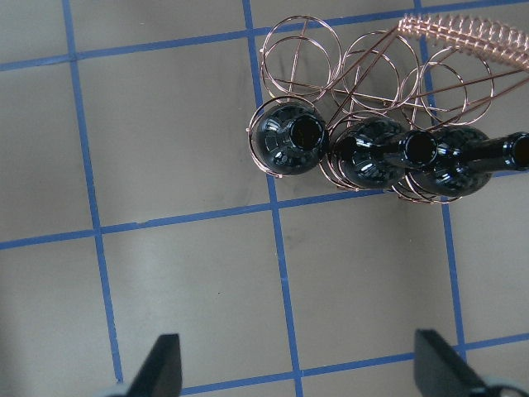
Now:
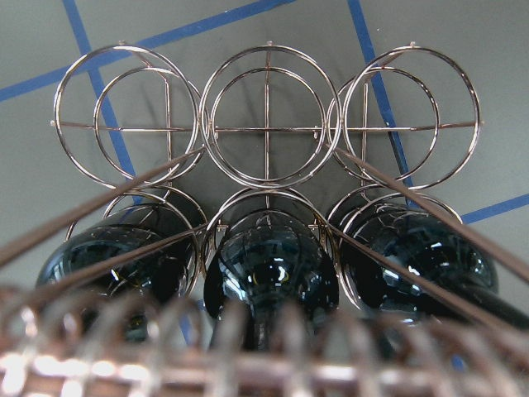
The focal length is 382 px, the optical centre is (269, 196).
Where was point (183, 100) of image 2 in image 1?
[303, 67]
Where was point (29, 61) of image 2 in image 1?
[211, 24]
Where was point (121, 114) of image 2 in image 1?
[263, 68]
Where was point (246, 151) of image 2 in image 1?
[338, 106]
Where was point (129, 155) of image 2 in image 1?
[262, 95]
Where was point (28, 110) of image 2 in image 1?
[203, 54]
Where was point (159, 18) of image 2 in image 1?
[299, 13]
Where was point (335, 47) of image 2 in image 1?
[405, 52]
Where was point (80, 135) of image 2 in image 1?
[233, 76]
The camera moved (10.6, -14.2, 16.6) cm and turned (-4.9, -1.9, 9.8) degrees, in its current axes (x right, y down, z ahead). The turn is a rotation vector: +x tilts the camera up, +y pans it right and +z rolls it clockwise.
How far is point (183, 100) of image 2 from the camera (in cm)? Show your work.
Same point in image 1: (303, 67)
Lens distortion: small
With the camera's turn undone = (303, 67) rotated by (4.9, 1.9, -9.8) degrees = (291, 24)
Parallax in x = 291 - 183 = 108 px
Pixels from centre = 291 - 269 = 22 px
Depth = (focal length * move right - pixels from centre * move ahead) / parallax = (382 * 10.6 - 22 * 16.6) / 108 = (4049.2 - 365.2) / 108 = 3684 / 108 = 34.1 cm
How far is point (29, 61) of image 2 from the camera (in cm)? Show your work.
Same point in image 1: (211, 24)
Lens distortion: small
With the camera's turn undone = (211, 24) rotated by (4.9, 1.9, -9.8) degrees = (189, -4)
Parallax in x = 189 - 29 = 160 px
Pixels from centre = 189 - 269 = -80 px
Depth = (focal length * move right - pixels from centre * move ahead) / parallax = (382 * 10.6 - (-80) * 16.6) / 160 = (4049.2 - (-1328)) / 160 = 5377.2 / 160 = 33.6 cm
